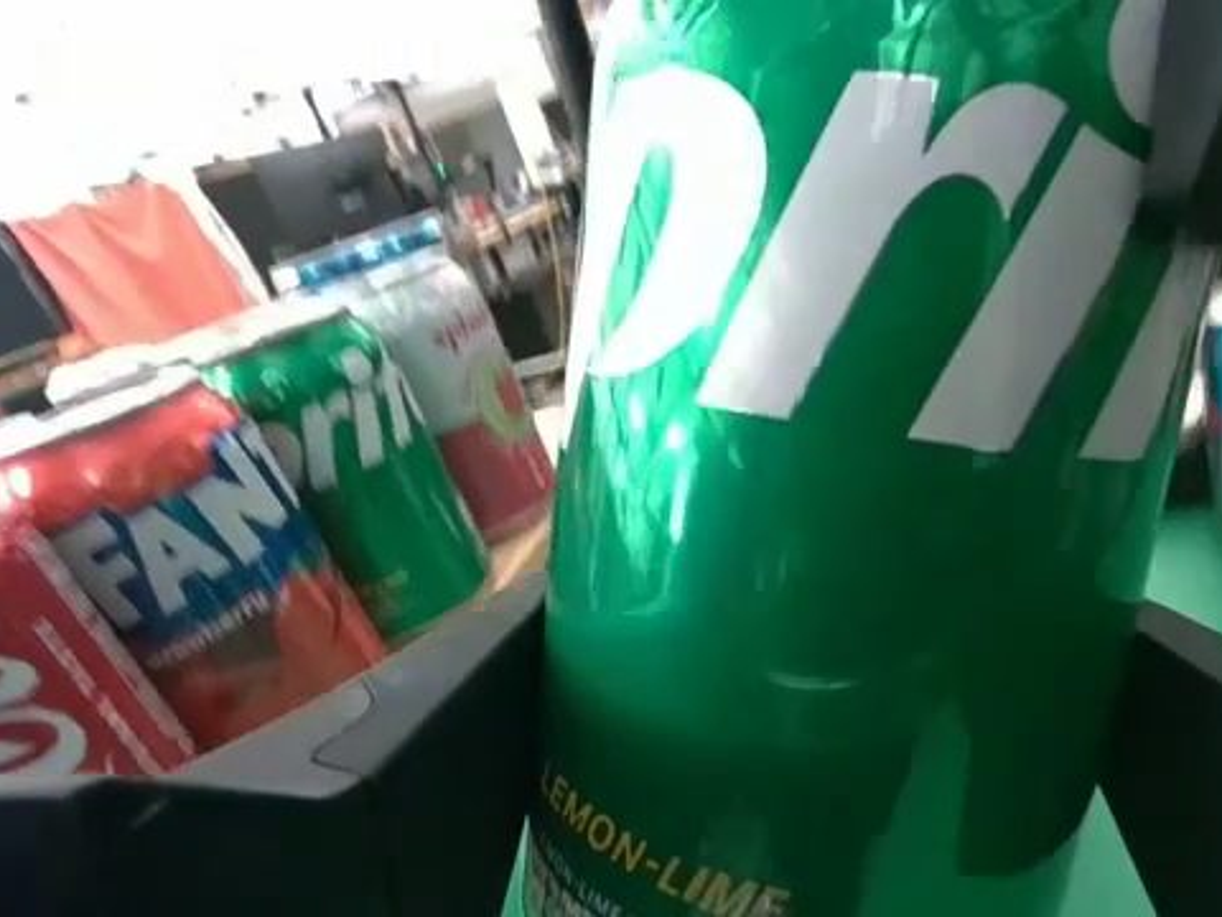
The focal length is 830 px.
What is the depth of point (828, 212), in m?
0.063
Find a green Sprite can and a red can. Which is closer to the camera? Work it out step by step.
Green Sprite can: pixel (889, 304), depth ≈ 6.3 cm
Red can: pixel (42, 704), depth ≈ 17.0 cm
Comparison: 6.3 < 17.0
Closer to the camera: green Sprite can
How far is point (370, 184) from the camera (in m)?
3.613
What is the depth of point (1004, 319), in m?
0.064
